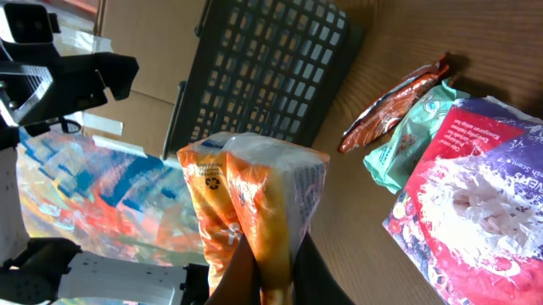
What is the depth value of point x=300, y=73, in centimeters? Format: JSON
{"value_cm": 50.5}
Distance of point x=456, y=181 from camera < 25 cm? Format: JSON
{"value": true}
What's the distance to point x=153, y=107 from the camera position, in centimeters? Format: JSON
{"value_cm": 93.4}
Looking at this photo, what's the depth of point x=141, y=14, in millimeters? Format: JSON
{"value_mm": 828}
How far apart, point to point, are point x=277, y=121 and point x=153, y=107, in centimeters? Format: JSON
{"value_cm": 57.7}
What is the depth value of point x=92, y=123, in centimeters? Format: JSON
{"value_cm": 93.7}
